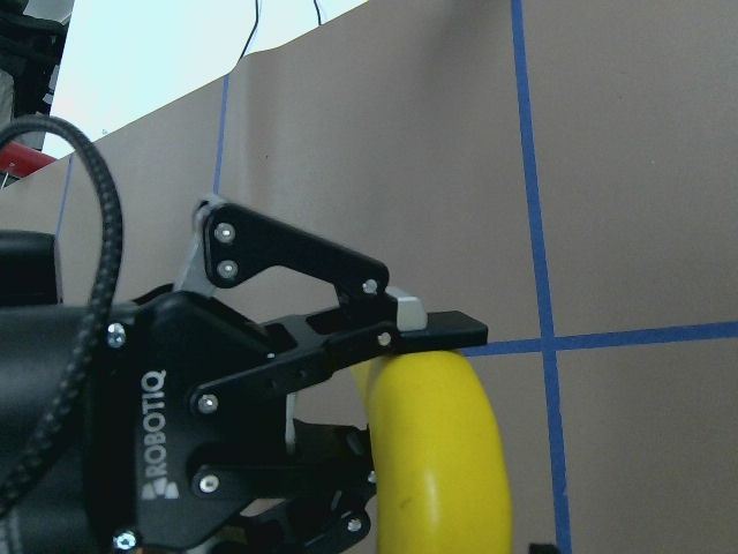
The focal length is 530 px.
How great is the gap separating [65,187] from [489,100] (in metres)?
0.776

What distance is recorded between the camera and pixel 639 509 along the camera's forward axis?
34.0 cm

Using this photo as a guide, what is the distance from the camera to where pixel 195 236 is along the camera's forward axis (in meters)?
0.149

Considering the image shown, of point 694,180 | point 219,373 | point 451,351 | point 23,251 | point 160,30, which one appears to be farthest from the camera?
point 160,30

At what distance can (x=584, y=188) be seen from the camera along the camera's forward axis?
1.345 feet

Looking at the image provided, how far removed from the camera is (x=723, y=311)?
34.0 centimetres

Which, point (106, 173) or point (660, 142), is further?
point (660, 142)

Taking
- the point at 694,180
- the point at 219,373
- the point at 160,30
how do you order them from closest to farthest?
the point at 219,373 < the point at 694,180 < the point at 160,30

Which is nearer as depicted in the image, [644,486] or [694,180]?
[644,486]

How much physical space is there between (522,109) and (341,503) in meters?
0.387

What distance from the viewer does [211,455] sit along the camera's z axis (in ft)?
0.482

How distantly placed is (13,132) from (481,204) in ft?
1.193

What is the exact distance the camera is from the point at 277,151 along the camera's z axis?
2.051 feet

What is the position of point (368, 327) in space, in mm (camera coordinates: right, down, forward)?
(0, 16, 166)

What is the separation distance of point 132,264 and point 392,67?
17.75 inches

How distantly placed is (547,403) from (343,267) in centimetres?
28.2

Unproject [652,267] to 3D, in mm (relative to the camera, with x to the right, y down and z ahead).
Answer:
(197, -6, 370)

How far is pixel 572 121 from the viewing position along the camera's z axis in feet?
1.406

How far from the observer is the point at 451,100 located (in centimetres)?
50.0

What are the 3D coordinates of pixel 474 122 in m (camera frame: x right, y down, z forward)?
(0.095, -0.138, 0.481)

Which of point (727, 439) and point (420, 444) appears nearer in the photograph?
point (420, 444)

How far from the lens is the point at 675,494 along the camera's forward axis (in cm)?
33.1

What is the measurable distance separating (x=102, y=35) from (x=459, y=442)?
4.619 ft
